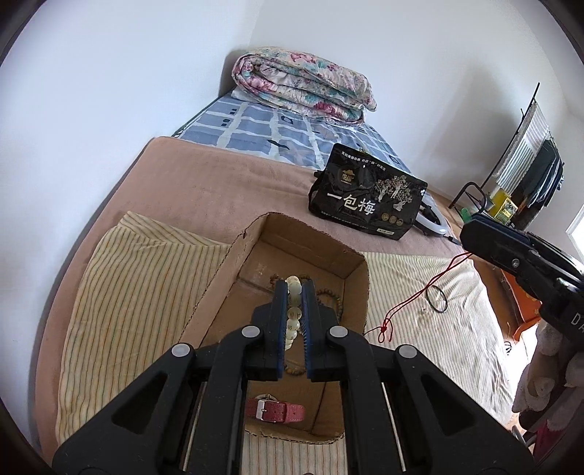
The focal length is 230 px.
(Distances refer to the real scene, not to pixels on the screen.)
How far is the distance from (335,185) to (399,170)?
0.450 ft

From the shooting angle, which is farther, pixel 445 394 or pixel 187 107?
pixel 187 107

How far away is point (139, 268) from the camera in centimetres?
24.7

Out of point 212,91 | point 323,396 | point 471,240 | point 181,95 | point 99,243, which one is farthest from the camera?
point 212,91

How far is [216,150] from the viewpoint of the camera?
50.5 centimetres

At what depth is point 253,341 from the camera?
7.3cm

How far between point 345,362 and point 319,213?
402 mm

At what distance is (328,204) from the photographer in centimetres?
43.9

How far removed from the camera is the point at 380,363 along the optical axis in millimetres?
65

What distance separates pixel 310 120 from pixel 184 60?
2.296 feet

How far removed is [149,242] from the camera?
0.278m

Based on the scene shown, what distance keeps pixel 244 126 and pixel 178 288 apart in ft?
2.081

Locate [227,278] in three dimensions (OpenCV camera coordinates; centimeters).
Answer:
(-7.8, 5.7, 25.6)

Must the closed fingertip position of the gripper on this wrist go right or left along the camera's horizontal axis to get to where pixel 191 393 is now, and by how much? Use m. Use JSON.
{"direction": "left", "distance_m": 0.033}

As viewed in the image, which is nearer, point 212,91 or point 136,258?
point 136,258

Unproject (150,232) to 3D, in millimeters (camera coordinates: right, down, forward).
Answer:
(-212, 2, 290)

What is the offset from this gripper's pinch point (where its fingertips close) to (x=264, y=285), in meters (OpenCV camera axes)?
(-0.038, 0.039, 0.164)

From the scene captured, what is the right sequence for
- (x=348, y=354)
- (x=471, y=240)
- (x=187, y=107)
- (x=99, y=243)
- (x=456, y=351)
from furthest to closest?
(x=187, y=107) > (x=456, y=351) > (x=99, y=243) > (x=471, y=240) > (x=348, y=354)

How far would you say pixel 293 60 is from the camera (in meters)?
0.817

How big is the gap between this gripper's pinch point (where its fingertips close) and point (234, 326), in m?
0.156

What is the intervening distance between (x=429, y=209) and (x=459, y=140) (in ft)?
5.226

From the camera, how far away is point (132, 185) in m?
0.339

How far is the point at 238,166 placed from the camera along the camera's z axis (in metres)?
0.490

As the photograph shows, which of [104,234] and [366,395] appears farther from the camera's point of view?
[104,234]

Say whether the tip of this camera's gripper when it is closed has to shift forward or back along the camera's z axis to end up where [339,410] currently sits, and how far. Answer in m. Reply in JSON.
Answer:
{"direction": "forward", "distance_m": 0.044}

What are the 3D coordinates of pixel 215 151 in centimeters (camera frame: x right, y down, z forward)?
(-18.6, -19.3, 50.2)
